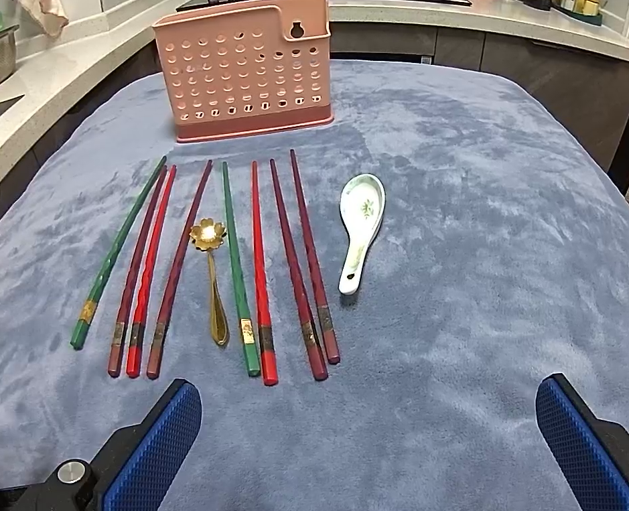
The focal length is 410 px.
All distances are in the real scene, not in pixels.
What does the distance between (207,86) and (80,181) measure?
0.178 meters

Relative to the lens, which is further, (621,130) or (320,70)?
(621,130)

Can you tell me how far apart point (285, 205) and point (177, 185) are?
4.67 inches

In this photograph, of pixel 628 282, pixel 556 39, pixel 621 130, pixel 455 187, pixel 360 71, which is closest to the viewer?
pixel 628 282

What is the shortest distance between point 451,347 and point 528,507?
107mm

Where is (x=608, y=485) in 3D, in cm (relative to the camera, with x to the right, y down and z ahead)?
(5.7, 4.7, 5.8)

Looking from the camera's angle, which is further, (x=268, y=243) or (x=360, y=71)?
(x=360, y=71)

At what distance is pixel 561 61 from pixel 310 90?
0.814m

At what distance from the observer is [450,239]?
0.302 metres

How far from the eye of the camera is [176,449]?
0.316ft

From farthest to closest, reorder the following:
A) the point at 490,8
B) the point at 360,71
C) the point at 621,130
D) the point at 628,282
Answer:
the point at 621,130 > the point at 490,8 > the point at 360,71 > the point at 628,282

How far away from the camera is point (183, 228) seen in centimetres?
33.3

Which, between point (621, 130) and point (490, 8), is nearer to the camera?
point (490, 8)

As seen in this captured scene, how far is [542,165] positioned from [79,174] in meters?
0.513

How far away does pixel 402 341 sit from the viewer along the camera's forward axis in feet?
0.801

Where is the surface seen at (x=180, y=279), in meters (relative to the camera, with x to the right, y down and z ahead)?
(-0.100, 0.017, 0.297)

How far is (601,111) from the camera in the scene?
92.0cm

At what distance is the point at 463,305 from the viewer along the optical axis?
0.258 meters

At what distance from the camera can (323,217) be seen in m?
0.334

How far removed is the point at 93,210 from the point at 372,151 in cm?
28.3

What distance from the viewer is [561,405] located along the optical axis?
3.35 inches

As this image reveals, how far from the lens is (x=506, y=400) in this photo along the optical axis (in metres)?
0.208

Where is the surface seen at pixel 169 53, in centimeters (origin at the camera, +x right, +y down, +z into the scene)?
(-15.9, -21.1, 38.4)
